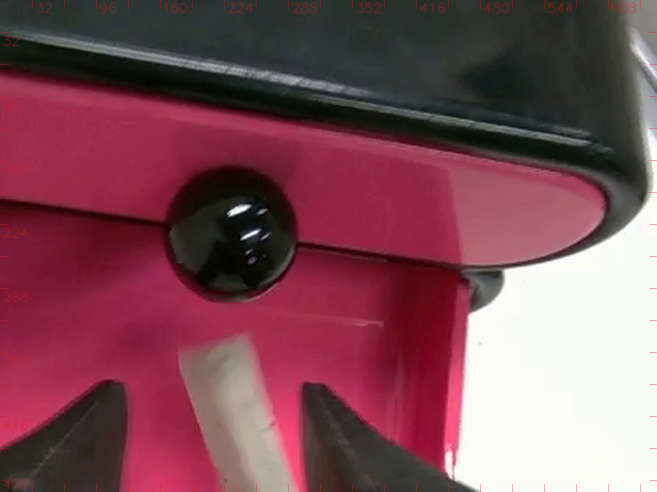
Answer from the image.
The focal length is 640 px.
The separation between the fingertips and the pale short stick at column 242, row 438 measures 0.032 m.
